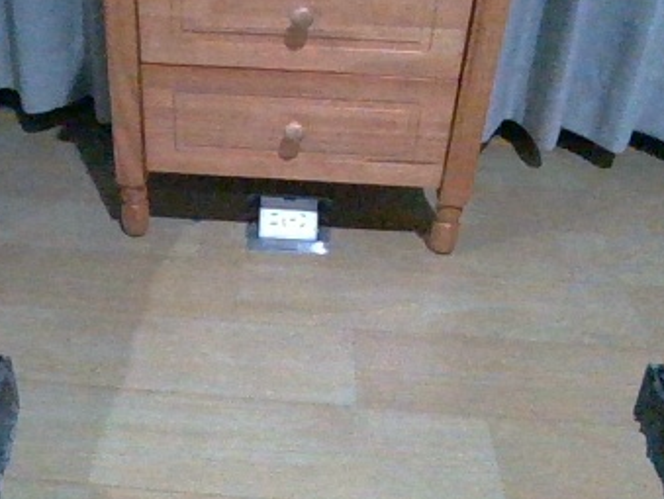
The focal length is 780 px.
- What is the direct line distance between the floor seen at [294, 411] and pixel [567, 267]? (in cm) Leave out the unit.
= 46.8
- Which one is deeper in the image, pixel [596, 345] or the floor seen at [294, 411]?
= pixel [596, 345]
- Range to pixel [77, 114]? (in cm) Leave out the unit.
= 138.1
